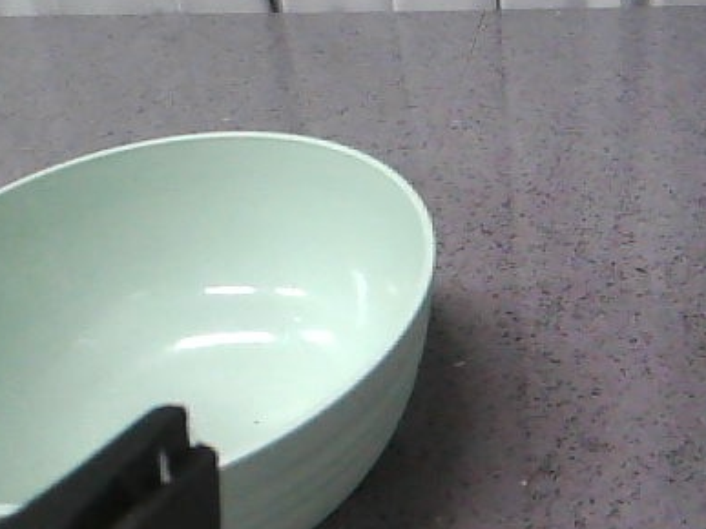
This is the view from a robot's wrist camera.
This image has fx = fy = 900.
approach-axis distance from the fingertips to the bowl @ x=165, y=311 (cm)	26
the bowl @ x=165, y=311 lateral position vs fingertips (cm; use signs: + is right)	-14
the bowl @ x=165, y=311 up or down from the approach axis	down
